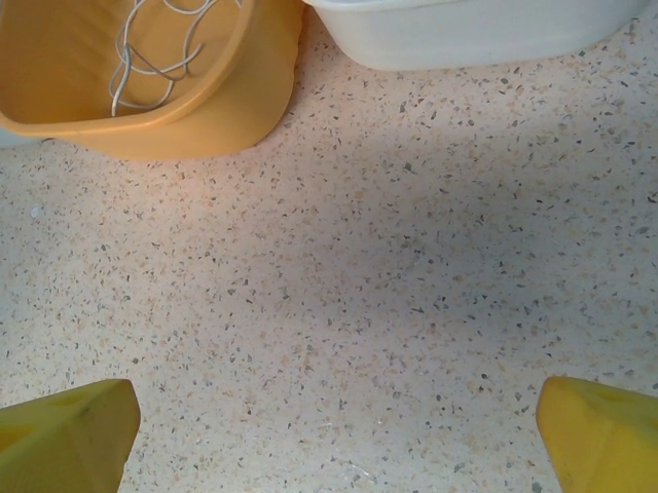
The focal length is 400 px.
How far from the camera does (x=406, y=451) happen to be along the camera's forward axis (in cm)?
17.1

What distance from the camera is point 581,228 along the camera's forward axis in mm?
165

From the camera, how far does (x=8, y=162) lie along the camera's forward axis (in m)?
0.292

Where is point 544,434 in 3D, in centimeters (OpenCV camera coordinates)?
(4.9, 4.3, 9.2)

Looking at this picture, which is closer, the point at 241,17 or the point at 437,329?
the point at 241,17

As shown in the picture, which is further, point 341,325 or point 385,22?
point 341,325

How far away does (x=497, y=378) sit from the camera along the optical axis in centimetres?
16.5

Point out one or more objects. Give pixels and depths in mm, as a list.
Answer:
- white tray [463, 35]: 159 mm
- orange tray [206, 122]: 175 mm

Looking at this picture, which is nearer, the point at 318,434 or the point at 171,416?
the point at 318,434

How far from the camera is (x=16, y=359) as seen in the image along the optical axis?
0.254 m

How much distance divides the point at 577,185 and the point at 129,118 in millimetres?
189

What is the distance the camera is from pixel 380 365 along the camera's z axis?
181 millimetres

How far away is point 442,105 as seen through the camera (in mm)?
194

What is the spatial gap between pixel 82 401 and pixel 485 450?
0.148m

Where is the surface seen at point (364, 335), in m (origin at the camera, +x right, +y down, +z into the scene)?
(0.016, 0.039, 0.186)

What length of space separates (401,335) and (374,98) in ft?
0.392

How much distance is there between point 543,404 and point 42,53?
29.5cm

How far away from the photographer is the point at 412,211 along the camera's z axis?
189 millimetres
